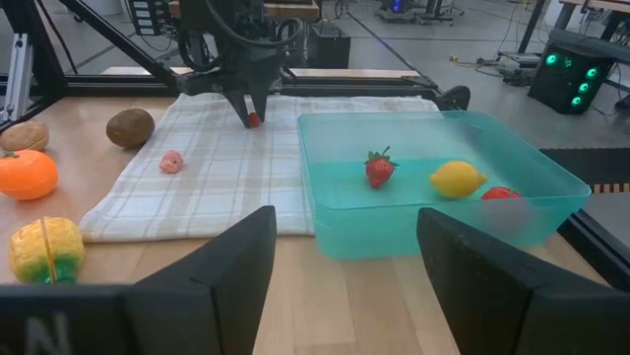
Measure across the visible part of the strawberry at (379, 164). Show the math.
Real size: about 3.8 cm
Endpoints: (374, 152), (386, 181)
Apparent size = sqrt((386 - 374)^2 + (181 - 152)^2) = 31 px
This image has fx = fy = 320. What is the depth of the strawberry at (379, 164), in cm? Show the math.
Distance from the camera = focal length * real size / apparent size = 320 * 3.8 / 31 = 39.2 cm
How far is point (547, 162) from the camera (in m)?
0.34
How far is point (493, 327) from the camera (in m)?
0.07
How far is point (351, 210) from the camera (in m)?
0.25
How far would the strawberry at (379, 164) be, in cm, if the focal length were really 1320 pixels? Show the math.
Distance from the camera = focal length * real size / apparent size = 1320 * 3.8 / 31 = 161.8 cm
